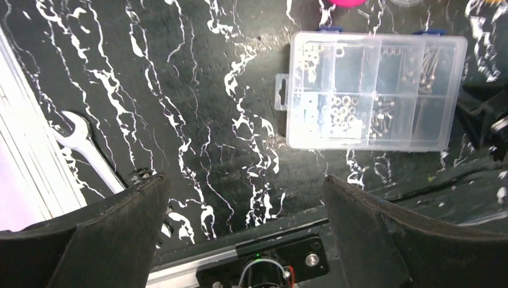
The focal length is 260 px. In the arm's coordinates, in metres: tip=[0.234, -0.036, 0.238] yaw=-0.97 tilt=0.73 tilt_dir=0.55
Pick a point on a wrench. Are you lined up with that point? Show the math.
Wrench: pixel (78, 141)
Going straight down, the gripper lands at: (239, 135)
Gap right in the image ≈ -0.227 m
Gap up in the image ≈ -0.008 m
Image right, in the arm's axes = (cos(yaw), sin(yaw)) = (cos(-0.97), sin(-0.97)) = (0.565, -0.825)
Image up, in the arm's axes = (-sin(yaw), cos(yaw)) = (0.825, 0.565)
Move = gap right × image right + gap up × image up = -0.227 × (0.565, -0.825) + (-0.008) × (0.825, 0.565) = (-0.135, 0.183) m
Target = tip + move = (0.234, -0.036) + (-0.135, 0.183) = (0.099, 0.147) m
Distance to move = √((-0.135)² + 0.183²) = 0.227 m
Lined up (within 0.02 m)? 0.227 ≥ 0.02, so no
